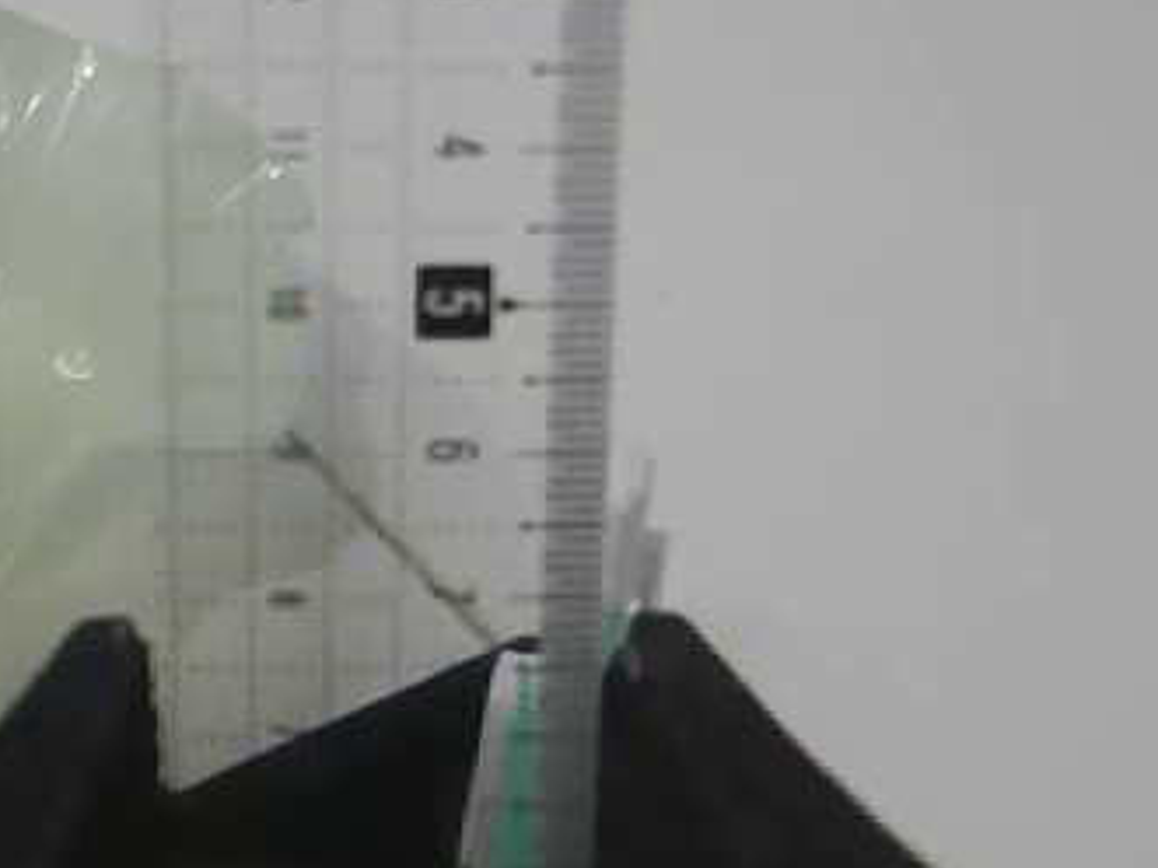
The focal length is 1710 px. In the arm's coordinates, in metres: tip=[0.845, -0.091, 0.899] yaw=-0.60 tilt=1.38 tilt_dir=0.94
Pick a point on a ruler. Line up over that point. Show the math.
Ruler: pixel (383, 127)
Going straight down, the gripper lands at: (361, 699)
Offset right in the image: about -0.003 m
Offset up in the image: about 0.017 m
Image right, in the arm's axes = (cos(yaw), sin(yaw)) = (cos(-0.60), sin(-0.60)) = (0.825, -0.565)
Image up, in the arm's axes = (-sin(yaw), cos(yaw)) = (0.565, 0.825)
Move = offset right * image right + offset up * image up = -0.003 * (0.825, -0.565) + 0.017 * (0.565, 0.825) = (0.007, 0.016) m
Goal = tip + move = (0.845, -0.091) + (0.007, 0.016) = (0.852, -0.075) m
Length of the move = sqrt(0.007^2 + 0.016^2) = 0.017 m
Lined up to begin with (within 0.02 m)? 0.017 < 0.02, so yes
